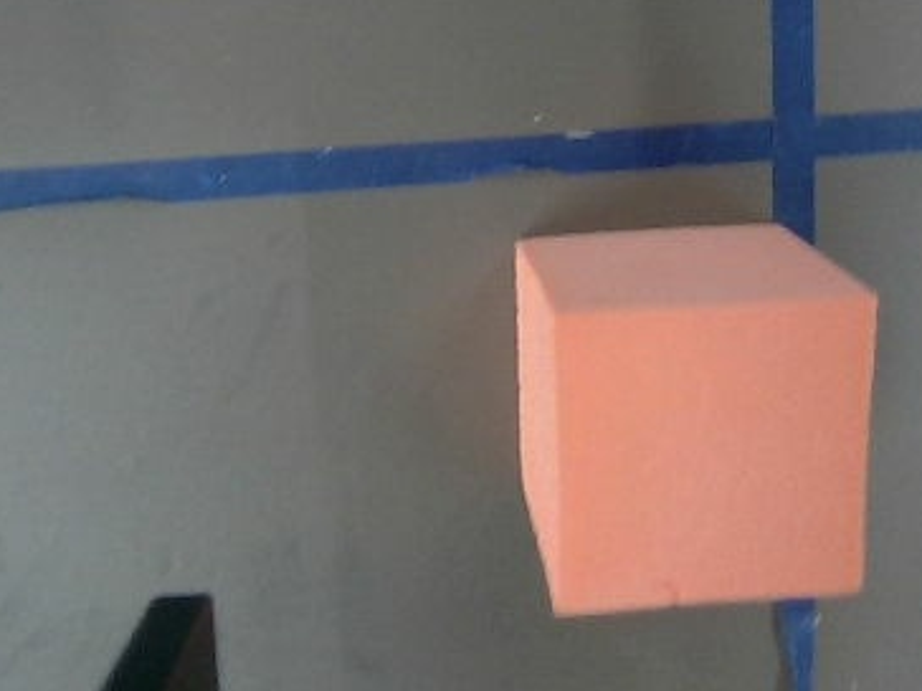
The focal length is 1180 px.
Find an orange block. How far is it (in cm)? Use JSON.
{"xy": [695, 363], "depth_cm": 21.8}
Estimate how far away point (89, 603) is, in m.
0.28
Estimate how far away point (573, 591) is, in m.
0.23
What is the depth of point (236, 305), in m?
0.27
